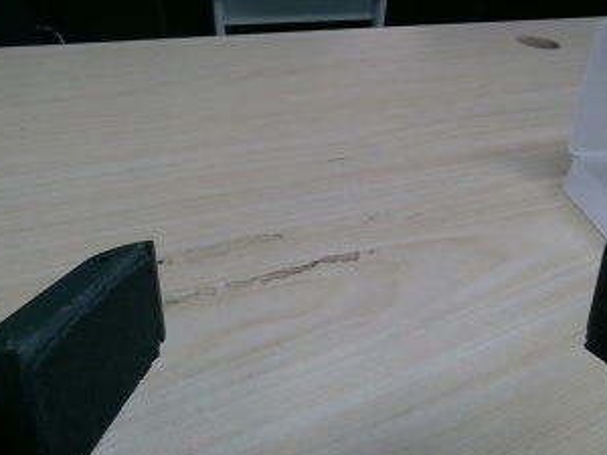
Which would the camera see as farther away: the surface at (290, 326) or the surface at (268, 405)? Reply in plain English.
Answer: The surface at (290, 326) is further.
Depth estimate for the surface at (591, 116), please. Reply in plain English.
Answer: Its depth is about 232 millimeters.
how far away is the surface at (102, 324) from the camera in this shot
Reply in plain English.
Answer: Around 69 millimeters.
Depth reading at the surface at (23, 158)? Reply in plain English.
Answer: About 271 millimeters.
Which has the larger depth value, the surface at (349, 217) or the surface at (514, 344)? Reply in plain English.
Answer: The surface at (349, 217).
